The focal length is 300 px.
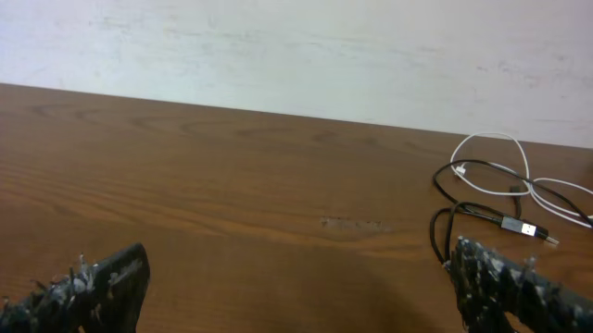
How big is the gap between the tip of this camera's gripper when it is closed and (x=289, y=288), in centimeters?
20.1

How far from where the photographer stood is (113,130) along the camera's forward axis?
0.508 meters

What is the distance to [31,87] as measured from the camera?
64.2 centimetres

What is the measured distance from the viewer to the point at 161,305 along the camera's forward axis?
0.255 m

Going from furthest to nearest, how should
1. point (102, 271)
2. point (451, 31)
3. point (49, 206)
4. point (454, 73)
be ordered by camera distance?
point (454, 73) > point (451, 31) > point (49, 206) > point (102, 271)

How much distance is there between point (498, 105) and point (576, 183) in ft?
0.597

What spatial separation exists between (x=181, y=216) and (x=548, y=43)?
2.121 ft

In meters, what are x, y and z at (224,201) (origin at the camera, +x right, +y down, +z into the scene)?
(-0.086, 0.045, 0.377)

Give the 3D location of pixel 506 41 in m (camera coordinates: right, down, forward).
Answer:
(0.367, -0.214, 0.513)

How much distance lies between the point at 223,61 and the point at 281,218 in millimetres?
361

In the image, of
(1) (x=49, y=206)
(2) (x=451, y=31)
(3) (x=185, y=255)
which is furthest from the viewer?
(2) (x=451, y=31)

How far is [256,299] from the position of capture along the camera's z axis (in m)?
0.267

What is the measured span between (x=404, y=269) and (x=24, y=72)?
80.8cm

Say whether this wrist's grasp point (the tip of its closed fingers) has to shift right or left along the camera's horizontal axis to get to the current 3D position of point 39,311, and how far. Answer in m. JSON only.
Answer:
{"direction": "left", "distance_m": 0.051}

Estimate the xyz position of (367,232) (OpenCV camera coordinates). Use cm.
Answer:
(8.6, 7.8, 34.9)

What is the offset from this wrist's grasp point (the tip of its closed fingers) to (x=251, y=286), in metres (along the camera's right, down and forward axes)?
(-0.039, 0.078, 0.184)

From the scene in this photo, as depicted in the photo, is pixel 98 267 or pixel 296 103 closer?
pixel 98 267

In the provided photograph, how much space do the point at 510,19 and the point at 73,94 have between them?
2.758ft

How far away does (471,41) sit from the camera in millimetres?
518

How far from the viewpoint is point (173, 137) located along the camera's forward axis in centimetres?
50.5

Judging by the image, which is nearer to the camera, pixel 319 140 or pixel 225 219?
pixel 225 219

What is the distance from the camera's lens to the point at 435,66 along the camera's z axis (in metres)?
0.544

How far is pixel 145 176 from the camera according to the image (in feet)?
1.336

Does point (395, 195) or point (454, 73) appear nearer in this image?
point (395, 195)

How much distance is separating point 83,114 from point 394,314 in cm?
60.0

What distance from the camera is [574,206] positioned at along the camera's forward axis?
1.364 feet

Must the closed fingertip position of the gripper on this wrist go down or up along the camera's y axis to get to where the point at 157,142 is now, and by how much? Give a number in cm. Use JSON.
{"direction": "up", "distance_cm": 7.1}
